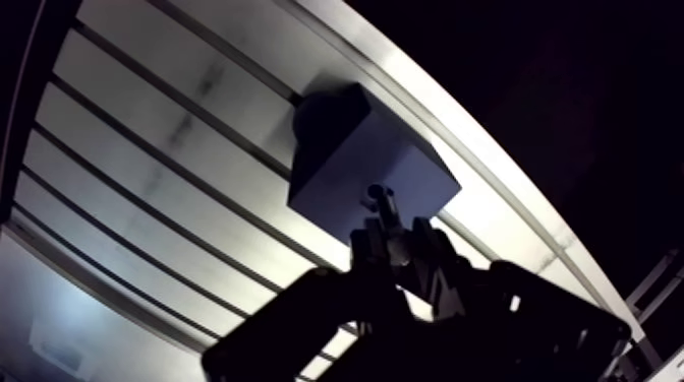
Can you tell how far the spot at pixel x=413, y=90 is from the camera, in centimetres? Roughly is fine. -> About 26 cm from the camera.
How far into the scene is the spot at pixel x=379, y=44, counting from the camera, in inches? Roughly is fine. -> Estimated at 10 in.
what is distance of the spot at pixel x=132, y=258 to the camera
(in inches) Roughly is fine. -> 13 in.
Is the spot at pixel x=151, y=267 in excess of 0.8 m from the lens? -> no
